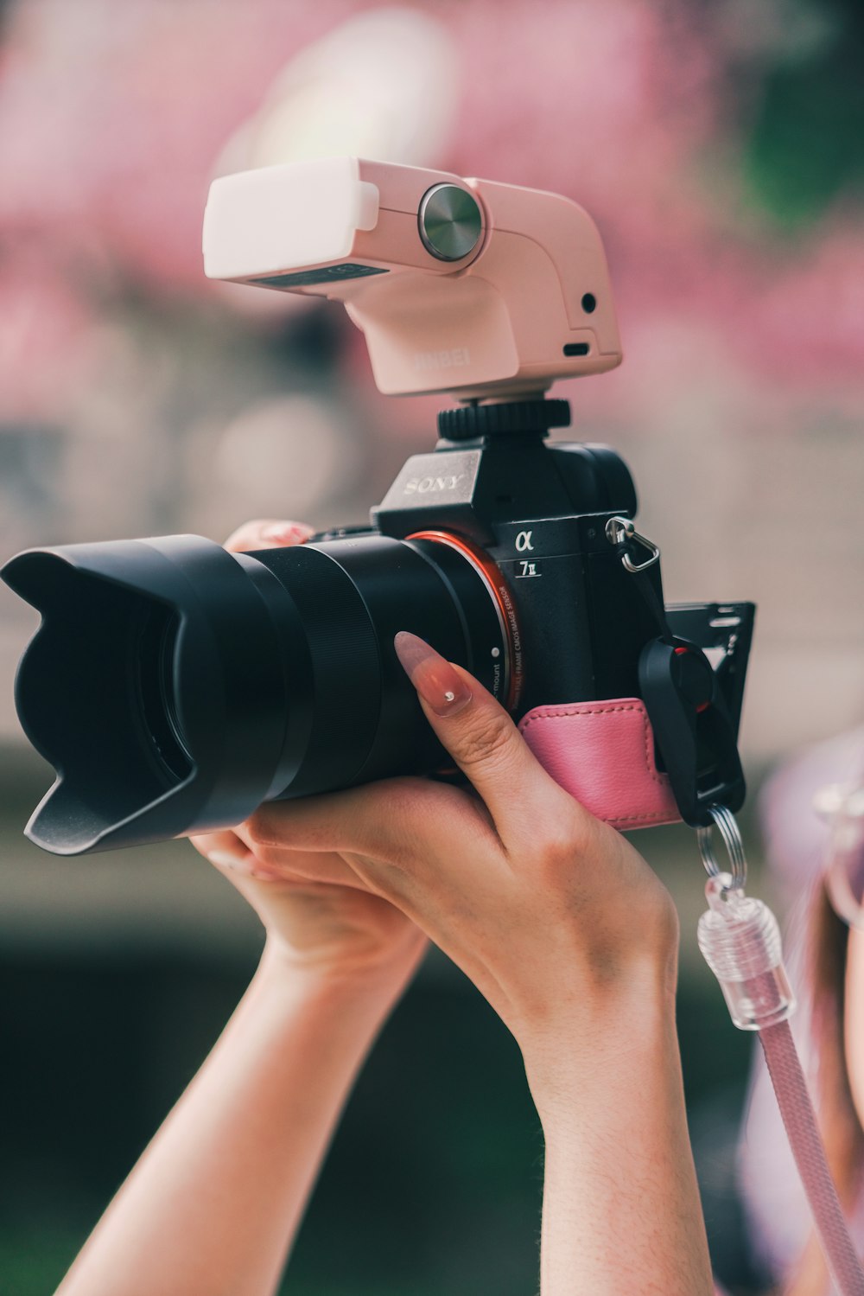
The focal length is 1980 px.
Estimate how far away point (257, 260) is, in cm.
48.5
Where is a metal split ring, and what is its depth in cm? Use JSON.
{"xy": [729, 844], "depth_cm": 48.2}
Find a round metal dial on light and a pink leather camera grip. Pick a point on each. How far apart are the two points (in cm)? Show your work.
Round metal dial on light: at (449, 222), depth ≈ 49.4 cm
Pink leather camera grip: at (604, 760), depth ≈ 48.5 cm
Offset in the image plane ≈ 13.9 cm
Depth offset = 49.4 − 48.5 = 0.9 cm
Straight-line distance = √(offset in the image plane² + depth offset²) = √(13.9² + 0.9²) = 13.9 cm
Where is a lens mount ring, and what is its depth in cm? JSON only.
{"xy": [498, 605], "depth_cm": 50.6}
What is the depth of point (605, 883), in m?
0.46
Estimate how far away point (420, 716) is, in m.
0.48
